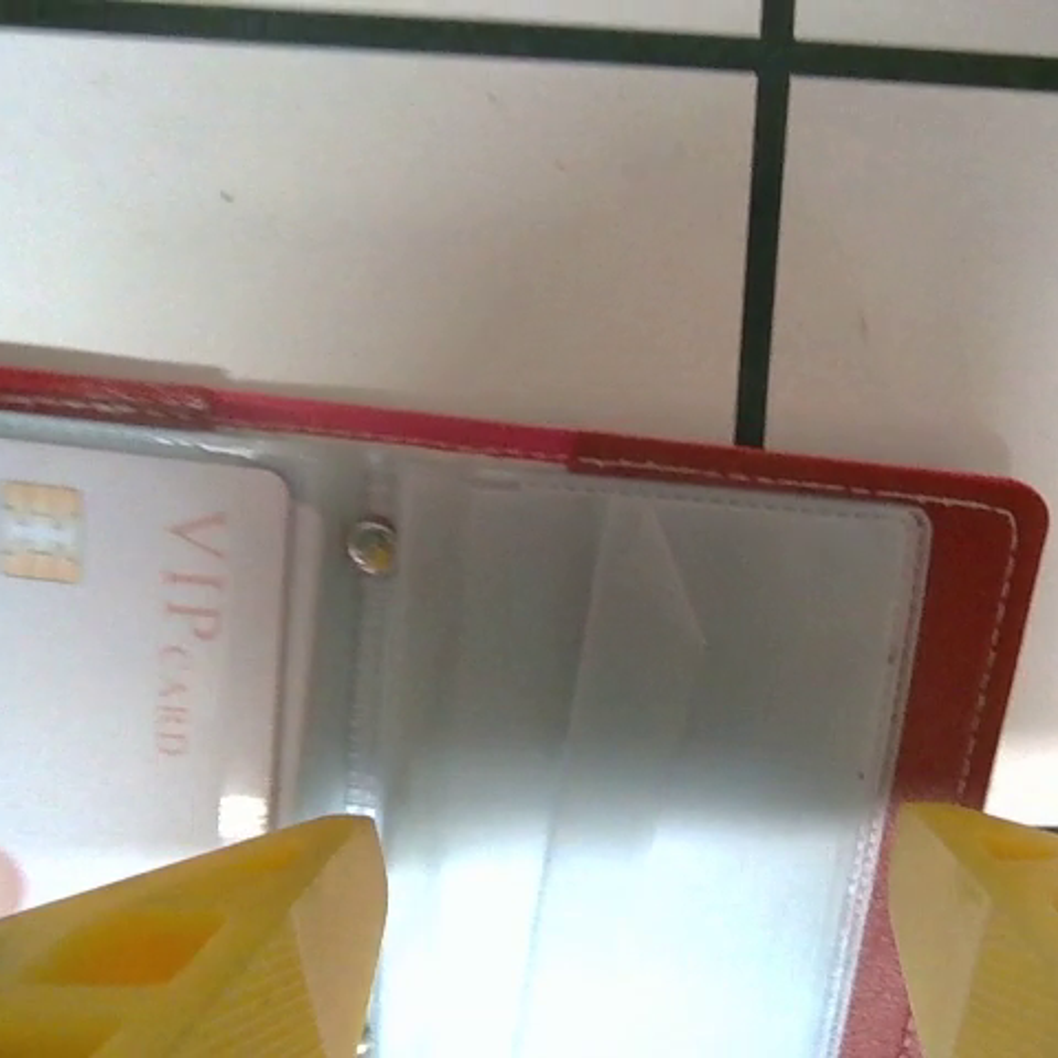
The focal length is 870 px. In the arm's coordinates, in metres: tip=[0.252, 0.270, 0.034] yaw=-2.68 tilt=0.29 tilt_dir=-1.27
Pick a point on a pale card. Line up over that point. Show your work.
Pale card: at (111, 662)
Going straight down, the gripper lands at: (627, 783)
Gap right in the image: about -0.061 m
Gap up in the image: about 0.019 m
Image right, in the arm's axes = (cos(yaw), sin(yaw)) = (cos(-2.68), sin(-2.68)) = (-0.895, -0.445)
Image up, in the arm's axes = (-sin(yaw), cos(yaw)) = (0.445, -0.895)
Move = gap right * image right + gap up * image up = -0.061 * (-0.895, -0.445) + 0.019 * (0.445, -0.895) = (0.063, 0.010) m
Target = tip + move = (0.252, 0.270) + (0.063, 0.010) = (0.315, 0.280) m
Length of the move = sqrt(0.063^2 + 0.010^2) = 0.064 m
Lined up to begin with (within 0.02 m)? 0.064 >= 0.02, so no
